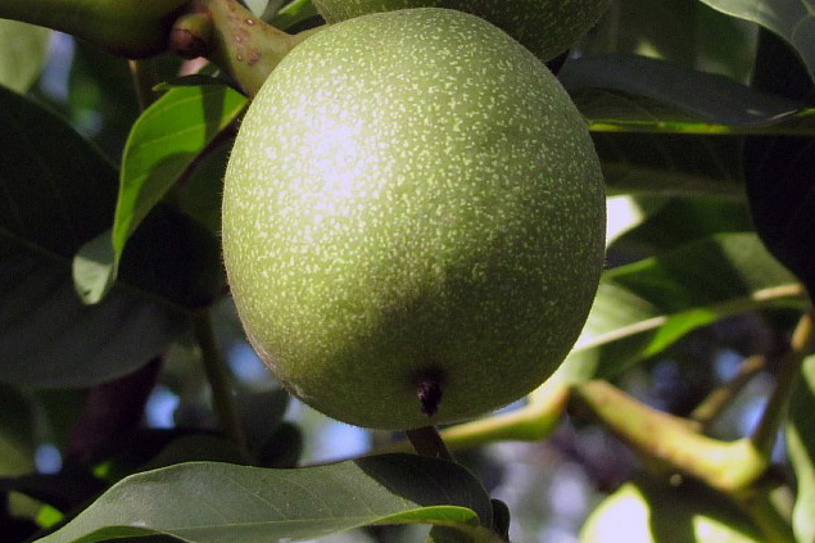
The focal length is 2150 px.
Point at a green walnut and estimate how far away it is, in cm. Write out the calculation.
Location: (412, 220)
Edge pixels: (408, 428), (416, 12)
Size in pixels = √((416 - 408)² + (428 - 12)²) = 416 px
Physical size ≈ 4.6 cm
Distance = focal length · physical size / size in pixels = 2150 · 4.6 / 416 = 23.8 cm
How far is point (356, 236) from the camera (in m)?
0.23
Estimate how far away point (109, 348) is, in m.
0.32
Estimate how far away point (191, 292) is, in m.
0.33
